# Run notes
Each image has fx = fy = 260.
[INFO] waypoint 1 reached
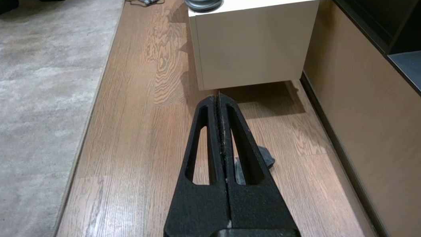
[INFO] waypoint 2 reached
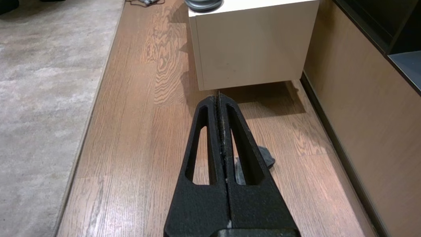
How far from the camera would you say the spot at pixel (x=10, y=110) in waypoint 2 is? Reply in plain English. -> The depth of the spot at pixel (x=10, y=110) in waypoint 2 is 109.3 cm.
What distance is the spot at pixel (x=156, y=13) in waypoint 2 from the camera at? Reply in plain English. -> From where the picture was taken, the spot at pixel (x=156, y=13) in waypoint 2 is about 159.2 cm away.
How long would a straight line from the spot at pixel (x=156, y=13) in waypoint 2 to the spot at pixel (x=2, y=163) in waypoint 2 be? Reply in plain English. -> The actual distance between the spot at pixel (x=156, y=13) in waypoint 2 and the spot at pixel (x=2, y=163) in waypoint 2 is close to 116.7 cm.
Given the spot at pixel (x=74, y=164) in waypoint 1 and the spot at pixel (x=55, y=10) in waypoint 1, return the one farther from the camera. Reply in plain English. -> Comparing the spot at pixel (x=55, y=10) in waypoint 1 and the spot at pixel (x=74, y=164) in waypoint 1, the more distant object is the spot at pixel (x=55, y=10) in waypoint 1.
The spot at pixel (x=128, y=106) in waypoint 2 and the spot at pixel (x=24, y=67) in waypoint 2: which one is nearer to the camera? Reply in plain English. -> Between the spot at pixel (x=128, y=106) in waypoint 2 and the spot at pixel (x=24, y=67) in waypoint 2, the lens is nearest to the spot at pixel (x=128, y=106) in waypoint 2.
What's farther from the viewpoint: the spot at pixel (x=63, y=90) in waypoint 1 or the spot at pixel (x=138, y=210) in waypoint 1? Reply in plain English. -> Of the two, the spot at pixel (x=63, y=90) in waypoint 1 and the spot at pixel (x=138, y=210) in waypoint 1, the farther is the spot at pixel (x=63, y=90) in waypoint 1.
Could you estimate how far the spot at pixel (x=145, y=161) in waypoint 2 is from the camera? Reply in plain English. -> The spot at pixel (x=145, y=161) in waypoint 2 sits 89.4 cm from the camera.
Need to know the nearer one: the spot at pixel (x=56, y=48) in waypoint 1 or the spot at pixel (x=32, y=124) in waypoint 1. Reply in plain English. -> Between the spot at pixel (x=56, y=48) in waypoint 1 and the spot at pixel (x=32, y=124) in waypoint 1, the one more in the foreground is the spot at pixel (x=32, y=124) in waypoint 1.
